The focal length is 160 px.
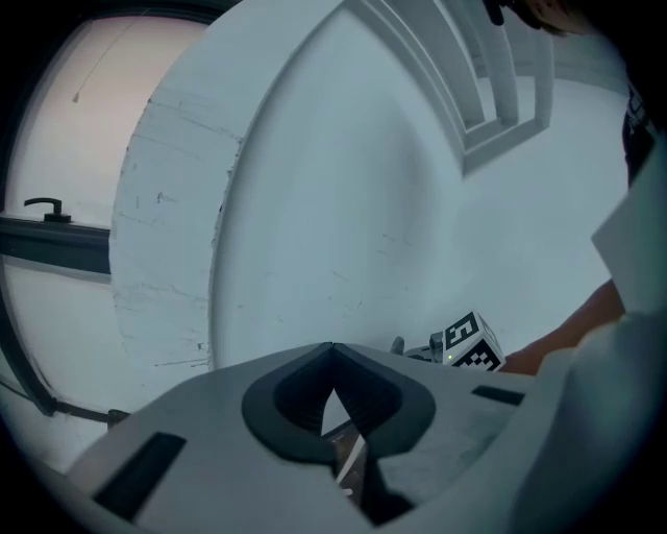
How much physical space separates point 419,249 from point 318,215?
16.07 inches

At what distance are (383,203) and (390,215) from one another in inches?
1.57

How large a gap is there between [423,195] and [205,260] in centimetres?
54.3

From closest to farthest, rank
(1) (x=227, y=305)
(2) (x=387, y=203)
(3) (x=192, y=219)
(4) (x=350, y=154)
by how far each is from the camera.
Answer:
(3) (x=192, y=219) → (1) (x=227, y=305) → (4) (x=350, y=154) → (2) (x=387, y=203)

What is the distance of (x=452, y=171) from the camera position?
552 mm

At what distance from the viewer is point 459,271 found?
0.676m

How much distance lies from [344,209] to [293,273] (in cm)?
14.0

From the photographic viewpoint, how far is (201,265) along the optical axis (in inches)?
4.99

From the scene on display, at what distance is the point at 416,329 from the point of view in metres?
0.751

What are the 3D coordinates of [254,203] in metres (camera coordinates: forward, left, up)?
(0.179, 0.098, 0.079)

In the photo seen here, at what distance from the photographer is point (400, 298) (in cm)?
50.7

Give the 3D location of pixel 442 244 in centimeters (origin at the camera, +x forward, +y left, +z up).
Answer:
(64.1, -50.5, 10.3)

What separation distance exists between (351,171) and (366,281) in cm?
23.3

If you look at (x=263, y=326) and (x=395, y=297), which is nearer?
(x=263, y=326)

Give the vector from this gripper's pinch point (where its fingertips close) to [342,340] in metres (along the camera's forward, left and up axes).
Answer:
(0.263, -0.015, -0.132)

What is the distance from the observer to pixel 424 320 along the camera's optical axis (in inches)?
30.53

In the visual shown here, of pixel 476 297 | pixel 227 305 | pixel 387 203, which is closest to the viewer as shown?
pixel 227 305

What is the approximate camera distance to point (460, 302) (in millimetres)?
654

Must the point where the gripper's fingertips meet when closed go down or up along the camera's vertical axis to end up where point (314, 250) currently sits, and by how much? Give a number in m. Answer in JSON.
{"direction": "up", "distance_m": 0.079}

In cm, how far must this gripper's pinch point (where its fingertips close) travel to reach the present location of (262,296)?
15.8

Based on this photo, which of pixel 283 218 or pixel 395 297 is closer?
pixel 283 218

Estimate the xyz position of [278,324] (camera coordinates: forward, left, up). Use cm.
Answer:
(25.0, 9.2, -9.9)

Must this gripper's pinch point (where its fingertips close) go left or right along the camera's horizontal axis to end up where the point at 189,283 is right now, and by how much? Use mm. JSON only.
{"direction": "left", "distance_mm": 148}

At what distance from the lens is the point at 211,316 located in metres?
0.177

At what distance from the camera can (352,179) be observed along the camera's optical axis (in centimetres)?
25.7

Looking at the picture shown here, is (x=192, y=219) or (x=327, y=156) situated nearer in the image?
(x=192, y=219)

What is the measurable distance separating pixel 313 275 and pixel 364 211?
6.24 inches
